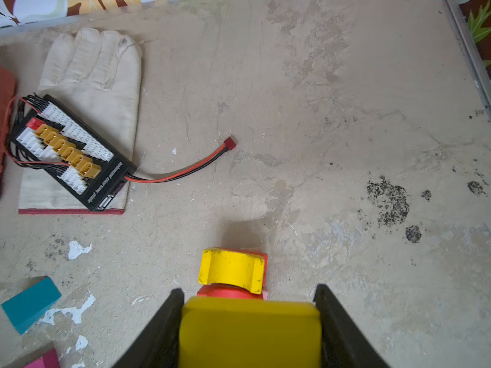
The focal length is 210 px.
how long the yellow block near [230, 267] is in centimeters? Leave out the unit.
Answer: 5.8
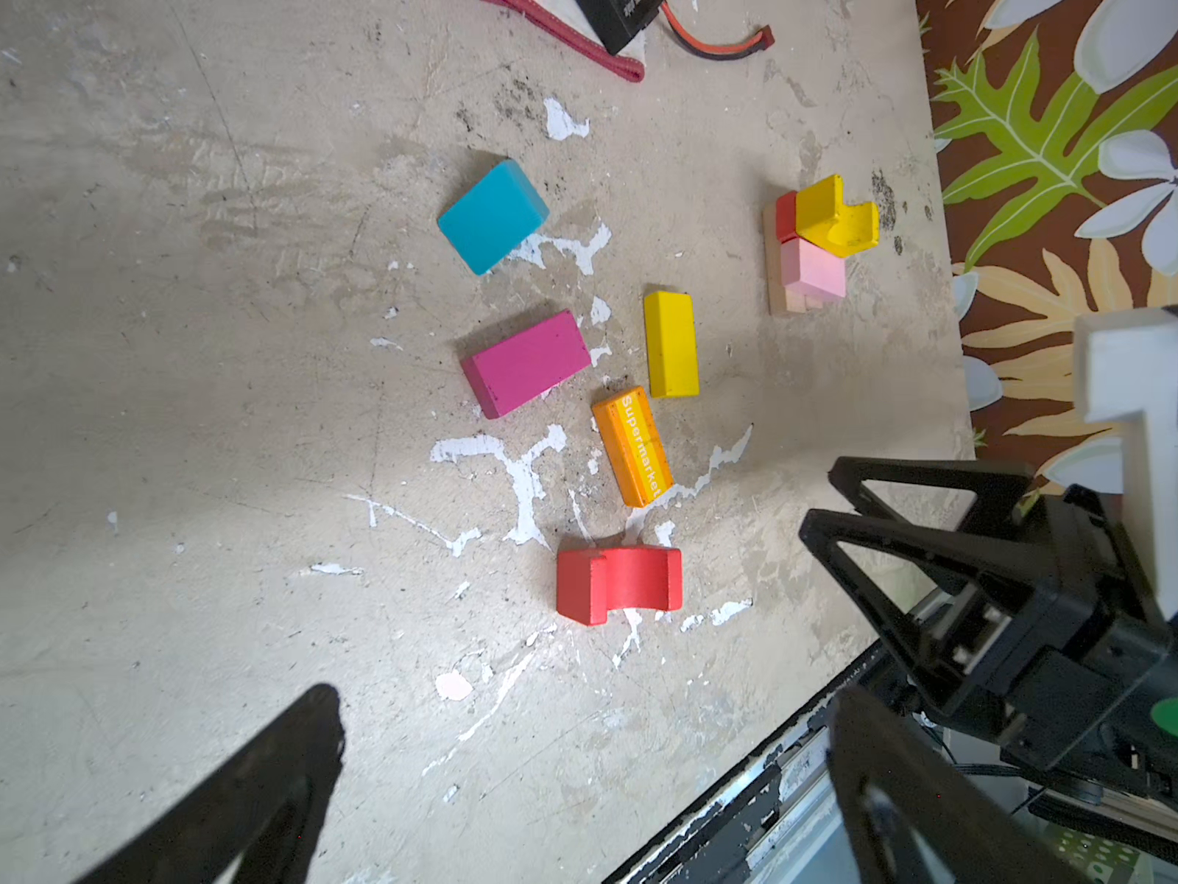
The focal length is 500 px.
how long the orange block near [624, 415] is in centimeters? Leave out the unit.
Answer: 5.8
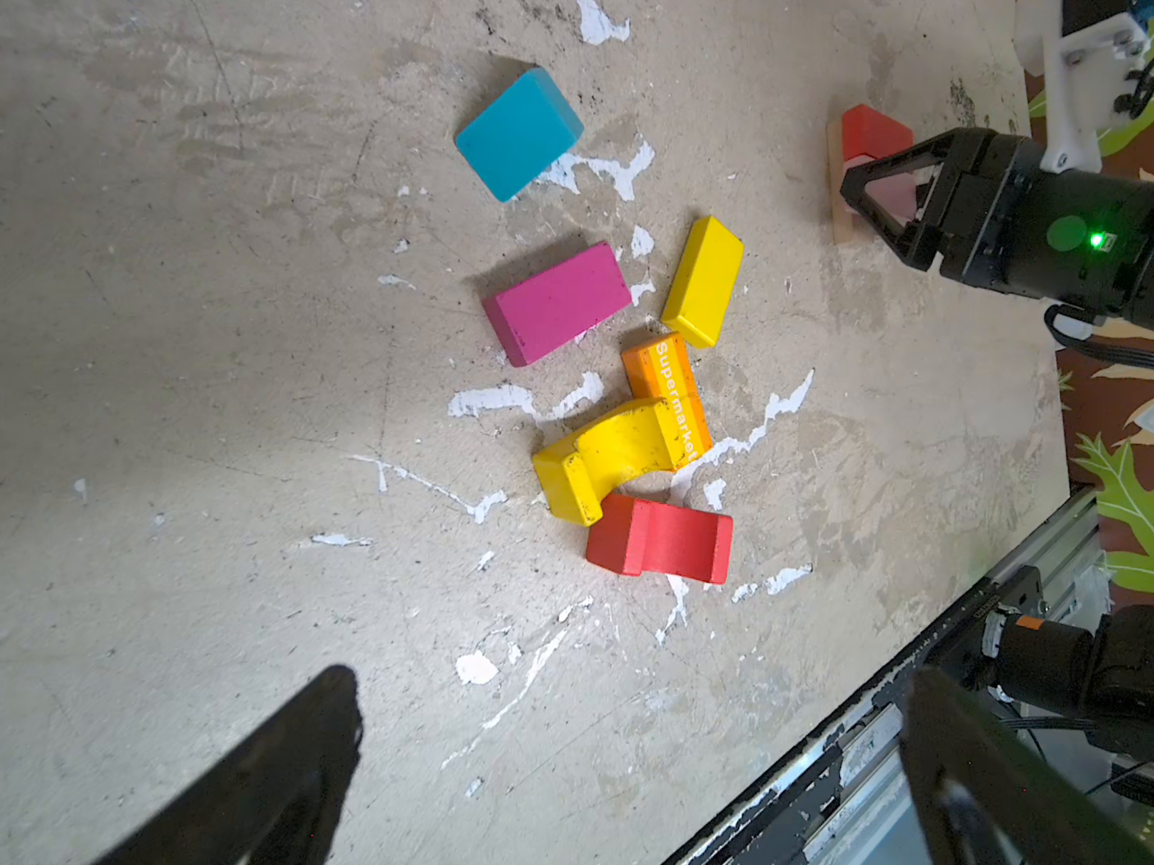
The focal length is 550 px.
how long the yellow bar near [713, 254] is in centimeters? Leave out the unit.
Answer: 6.1
